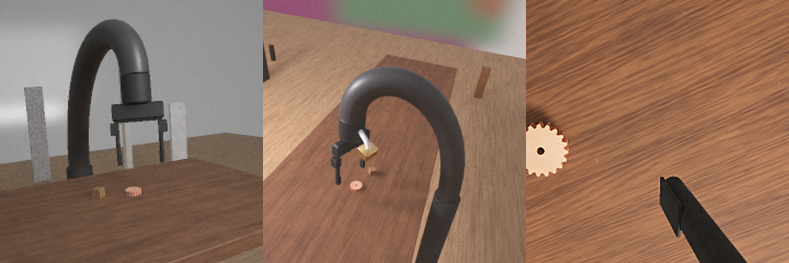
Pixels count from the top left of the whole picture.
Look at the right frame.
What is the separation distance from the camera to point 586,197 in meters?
0.228

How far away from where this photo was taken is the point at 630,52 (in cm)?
20.7

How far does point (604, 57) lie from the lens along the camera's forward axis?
0.203 m

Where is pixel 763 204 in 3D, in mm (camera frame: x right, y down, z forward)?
(85, 62, 272)

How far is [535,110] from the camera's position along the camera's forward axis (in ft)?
0.649

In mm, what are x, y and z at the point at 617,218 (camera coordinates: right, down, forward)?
(-36, 76, 241)

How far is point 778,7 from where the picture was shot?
230 mm

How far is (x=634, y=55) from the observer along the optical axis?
8.22 inches

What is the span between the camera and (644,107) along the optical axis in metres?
0.221

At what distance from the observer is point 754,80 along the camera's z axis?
0.240 meters
